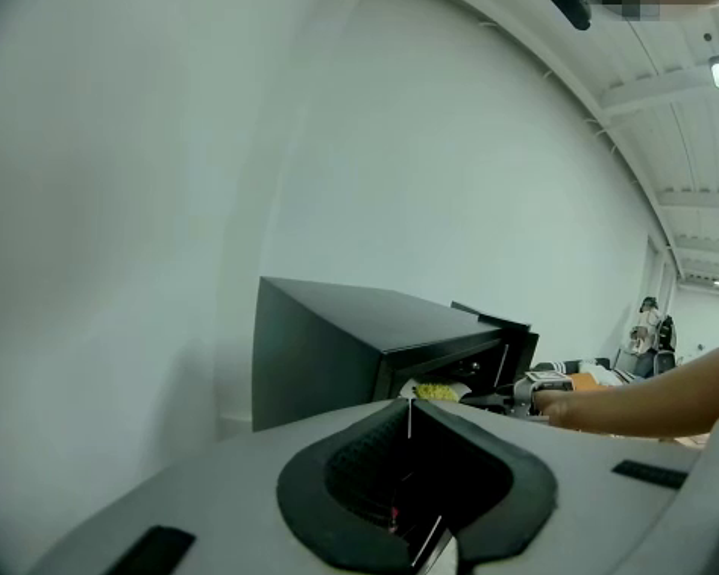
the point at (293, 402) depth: 11.3 in.
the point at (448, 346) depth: 8.8 in.
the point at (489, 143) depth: 36.8 in.
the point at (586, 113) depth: 41.0 in.
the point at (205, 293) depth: 30.5 in.
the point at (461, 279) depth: 40.0 in.
